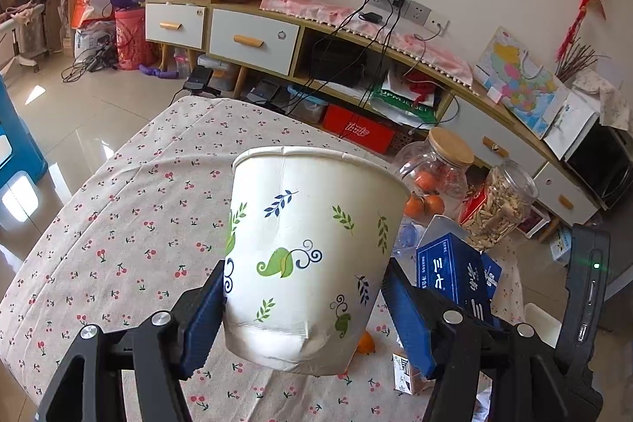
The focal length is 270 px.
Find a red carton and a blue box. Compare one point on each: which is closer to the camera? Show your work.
Red carton: pixel (355, 128), depth: about 103.9 cm
Blue box: pixel (449, 266), depth: about 19.8 cm
Depths: 19.8 < 103.9
Closer to the camera: blue box
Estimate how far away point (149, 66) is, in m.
1.148
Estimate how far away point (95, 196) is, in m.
0.304
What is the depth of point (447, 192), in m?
0.381
